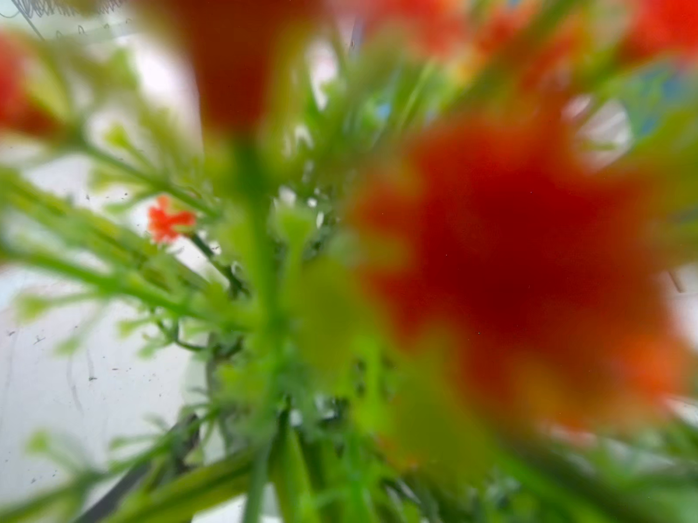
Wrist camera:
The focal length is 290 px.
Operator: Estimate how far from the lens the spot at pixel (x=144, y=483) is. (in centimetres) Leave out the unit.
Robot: 6.2
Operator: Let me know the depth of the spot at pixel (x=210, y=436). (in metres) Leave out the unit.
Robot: 0.092
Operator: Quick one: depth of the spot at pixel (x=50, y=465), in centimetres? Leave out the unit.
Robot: 12.4
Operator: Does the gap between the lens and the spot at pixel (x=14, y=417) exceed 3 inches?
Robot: Yes
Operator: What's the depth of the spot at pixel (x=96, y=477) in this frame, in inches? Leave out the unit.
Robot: 4.9
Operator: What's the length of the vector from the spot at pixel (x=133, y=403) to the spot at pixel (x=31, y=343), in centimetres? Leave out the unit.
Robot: 6.0
